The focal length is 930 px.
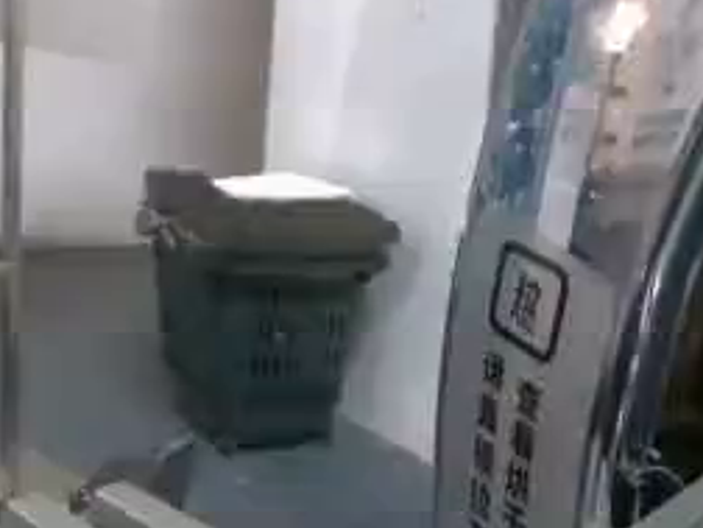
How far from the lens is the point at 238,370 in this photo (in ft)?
5.272

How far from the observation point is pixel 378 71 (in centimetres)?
175.7

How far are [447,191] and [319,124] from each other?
1.407ft

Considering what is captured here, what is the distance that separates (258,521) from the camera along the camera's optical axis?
143.6 centimetres

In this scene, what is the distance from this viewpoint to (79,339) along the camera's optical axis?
222.5 cm

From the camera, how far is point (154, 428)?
66.10 inches

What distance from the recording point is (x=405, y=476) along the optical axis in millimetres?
1652

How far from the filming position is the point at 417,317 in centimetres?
173.9

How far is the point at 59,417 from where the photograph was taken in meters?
1.702

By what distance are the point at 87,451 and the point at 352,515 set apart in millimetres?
455

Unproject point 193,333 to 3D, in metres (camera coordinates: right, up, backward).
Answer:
(-0.281, -0.124, -1.662)

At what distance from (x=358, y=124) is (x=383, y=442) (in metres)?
0.621

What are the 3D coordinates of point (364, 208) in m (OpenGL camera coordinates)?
(0.025, 0.110, -1.811)

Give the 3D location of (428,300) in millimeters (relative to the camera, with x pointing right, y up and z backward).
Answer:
(141, -66, -1702)

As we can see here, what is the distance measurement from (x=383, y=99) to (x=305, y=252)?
355 mm

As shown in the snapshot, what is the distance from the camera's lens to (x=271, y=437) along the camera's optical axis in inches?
66.66
